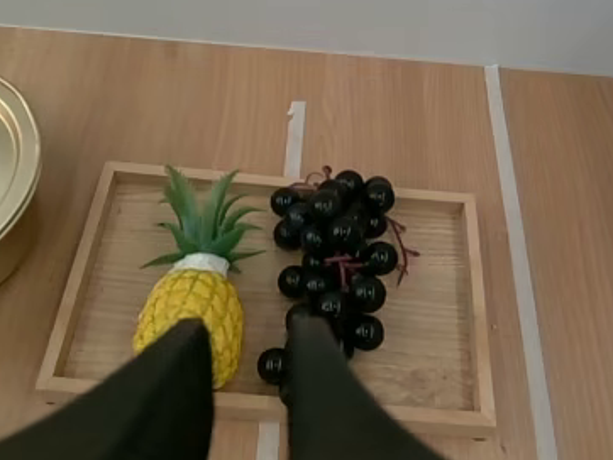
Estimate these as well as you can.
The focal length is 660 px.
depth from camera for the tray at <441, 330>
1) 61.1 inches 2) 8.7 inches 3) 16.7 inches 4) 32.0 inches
3

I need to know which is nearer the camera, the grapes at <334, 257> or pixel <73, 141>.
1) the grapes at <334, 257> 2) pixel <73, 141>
1

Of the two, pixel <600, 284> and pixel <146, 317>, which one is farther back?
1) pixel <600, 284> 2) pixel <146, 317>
1

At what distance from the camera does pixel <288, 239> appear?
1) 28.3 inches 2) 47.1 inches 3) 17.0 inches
3

